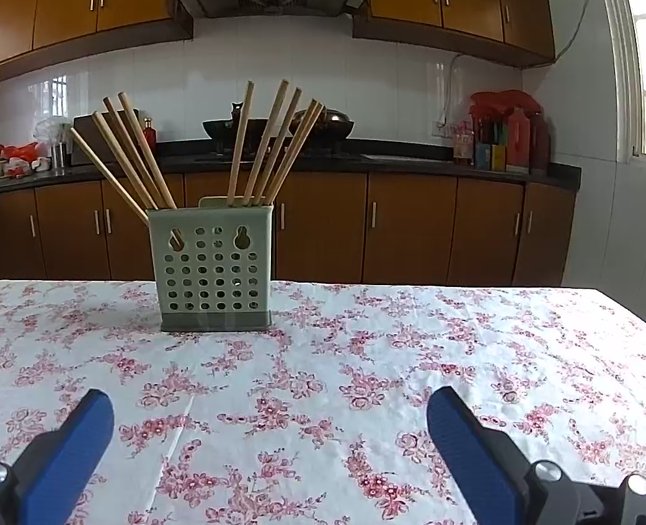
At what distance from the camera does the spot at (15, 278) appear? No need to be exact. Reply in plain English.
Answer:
The spot at (15, 278) has a depth from the camera of 145 cm.
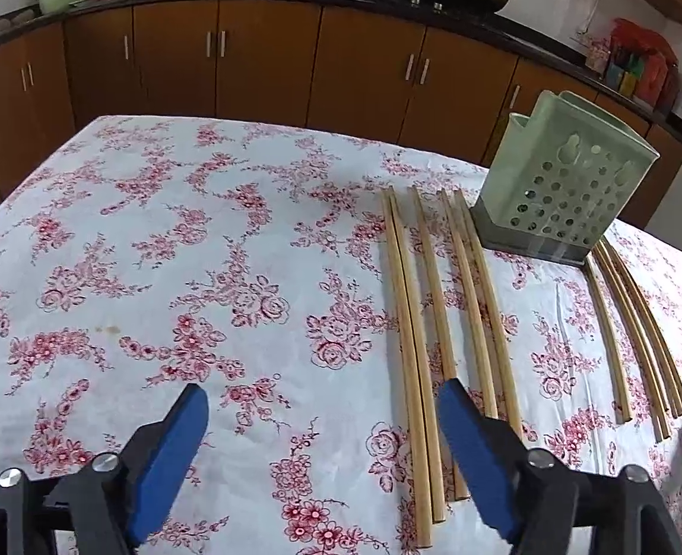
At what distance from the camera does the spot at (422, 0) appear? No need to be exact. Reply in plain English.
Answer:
The spot at (422, 0) has a depth from the camera of 113 cm.
